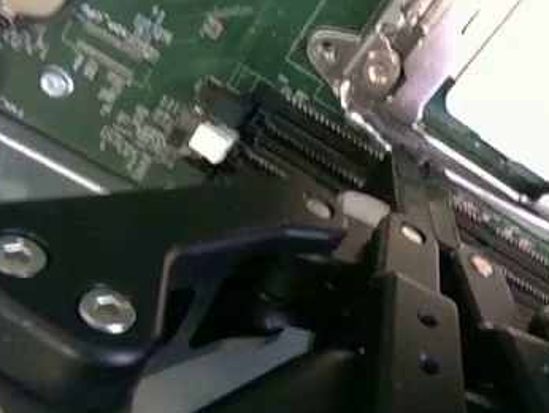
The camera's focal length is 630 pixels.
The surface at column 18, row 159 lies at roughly 17.1 cm from the camera.
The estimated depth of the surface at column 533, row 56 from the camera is 13.7 cm.
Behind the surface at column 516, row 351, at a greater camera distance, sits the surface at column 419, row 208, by 4.3 cm.
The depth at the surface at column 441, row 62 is 14.2 cm.
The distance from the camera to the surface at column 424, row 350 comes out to 8.3 cm.
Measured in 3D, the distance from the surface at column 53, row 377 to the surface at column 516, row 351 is 6.3 cm.
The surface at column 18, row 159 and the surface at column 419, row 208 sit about 10.4 cm from each other.
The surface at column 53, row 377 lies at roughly 6.9 cm from the camera.
